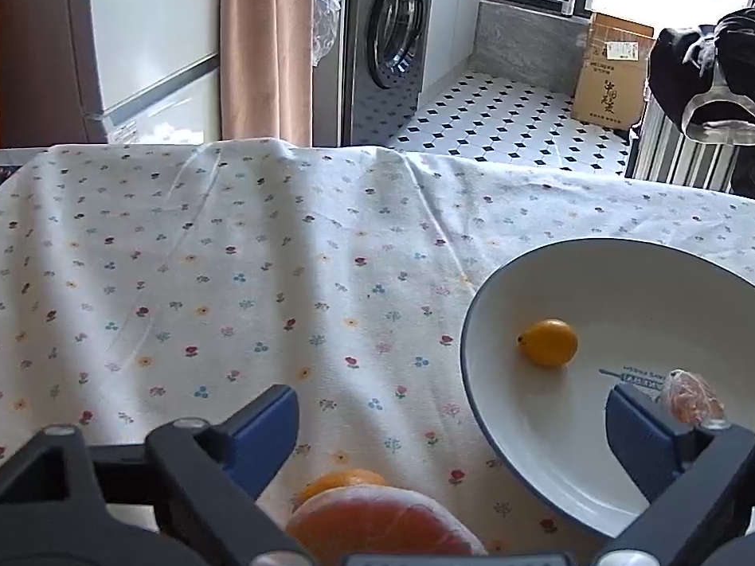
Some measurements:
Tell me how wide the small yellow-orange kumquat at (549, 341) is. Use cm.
2.7 cm wide.

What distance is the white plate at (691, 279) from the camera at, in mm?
It's roughly 337 mm from the lens.

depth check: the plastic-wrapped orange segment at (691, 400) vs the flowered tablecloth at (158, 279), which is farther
The flowered tablecloth is more distant.

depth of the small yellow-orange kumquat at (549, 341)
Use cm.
Somewhere near 29.3 cm.

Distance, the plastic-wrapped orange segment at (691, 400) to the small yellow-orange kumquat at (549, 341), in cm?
roughly 7.7 cm

